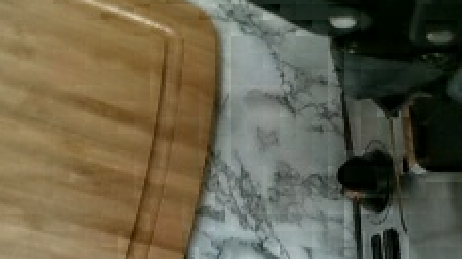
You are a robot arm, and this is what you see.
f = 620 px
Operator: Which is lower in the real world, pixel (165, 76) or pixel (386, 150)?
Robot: Pixel (165, 76).
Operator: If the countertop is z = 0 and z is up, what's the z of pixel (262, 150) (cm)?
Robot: 0.0 cm.
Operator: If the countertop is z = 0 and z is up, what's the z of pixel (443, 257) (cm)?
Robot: 10.0 cm.
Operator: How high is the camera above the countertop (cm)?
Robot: 31.0 cm.
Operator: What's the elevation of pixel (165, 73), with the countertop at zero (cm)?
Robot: 1.7 cm.
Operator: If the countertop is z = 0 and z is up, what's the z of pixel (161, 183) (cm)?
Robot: 1.6 cm.
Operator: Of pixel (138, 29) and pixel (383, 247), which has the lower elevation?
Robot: Pixel (138, 29).
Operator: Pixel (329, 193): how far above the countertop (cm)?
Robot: 0.0 cm.
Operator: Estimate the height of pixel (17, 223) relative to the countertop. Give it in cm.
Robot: 1.7 cm.
